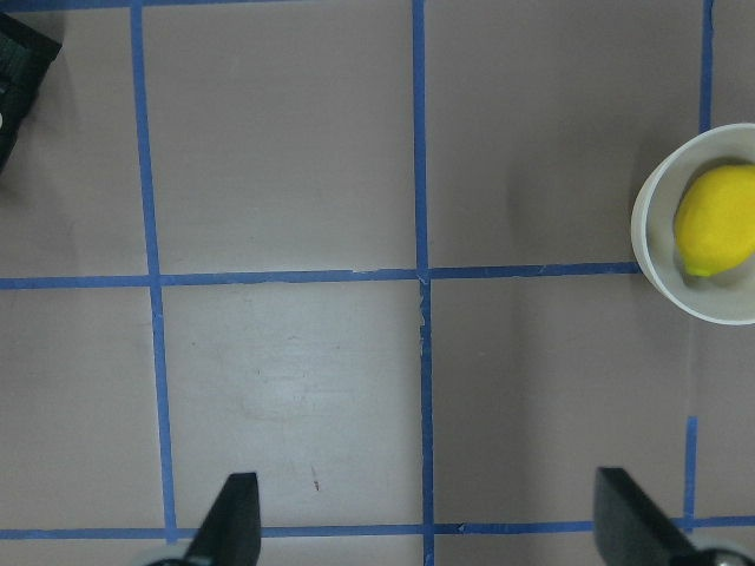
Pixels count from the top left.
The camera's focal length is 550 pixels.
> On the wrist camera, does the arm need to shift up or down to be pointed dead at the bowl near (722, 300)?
Up.
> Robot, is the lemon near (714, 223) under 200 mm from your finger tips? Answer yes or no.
No.
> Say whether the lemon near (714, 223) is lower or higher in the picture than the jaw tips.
Higher.
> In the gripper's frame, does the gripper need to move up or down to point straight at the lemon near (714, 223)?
Up.
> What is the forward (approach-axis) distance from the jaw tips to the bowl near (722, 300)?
301 mm.
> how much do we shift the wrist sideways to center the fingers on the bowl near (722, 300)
Right 270 mm.
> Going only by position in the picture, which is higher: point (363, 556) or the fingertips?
The fingertips.
